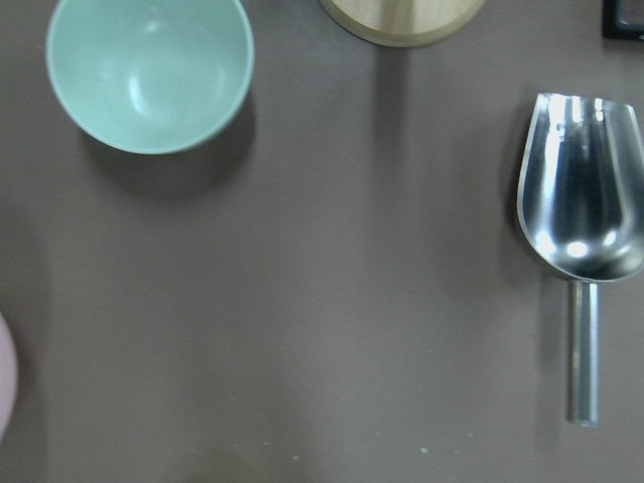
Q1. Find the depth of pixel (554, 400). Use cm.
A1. approximately 35.2 cm

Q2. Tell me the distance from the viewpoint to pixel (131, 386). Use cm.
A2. approximately 35.2 cm

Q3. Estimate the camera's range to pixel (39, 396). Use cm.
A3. approximately 35.1 cm

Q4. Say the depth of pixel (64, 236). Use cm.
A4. approximately 35.6 cm

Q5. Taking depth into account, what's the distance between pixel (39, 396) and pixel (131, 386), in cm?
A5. approximately 7.0 cm

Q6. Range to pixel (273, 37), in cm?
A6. approximately 36.0 cm

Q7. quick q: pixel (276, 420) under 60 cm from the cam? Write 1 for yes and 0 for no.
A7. 1

